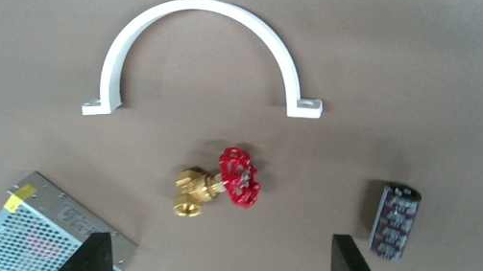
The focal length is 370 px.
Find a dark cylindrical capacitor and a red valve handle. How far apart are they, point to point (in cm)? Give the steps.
Dark cylindrical capacitor: pixel (400, 200), depth ~ 30.1 cm
Red valve handle: pixel (238, 172), depth ~ 30.2 cm
Gap across the image ~ 13.4 cm
Depth gap = 30.2 - 30.1 = 0.1 cm
Straight-line distance = sqrt(gap across the image**2 + depth gap**2) = sqrt(13.4**2 + 0.1**2) = 13.4 cm
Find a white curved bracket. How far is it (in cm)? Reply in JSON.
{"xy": [301, 107], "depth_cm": 29.0}
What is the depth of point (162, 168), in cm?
35.0
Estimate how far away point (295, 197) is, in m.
0.344
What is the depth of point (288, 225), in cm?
35.4
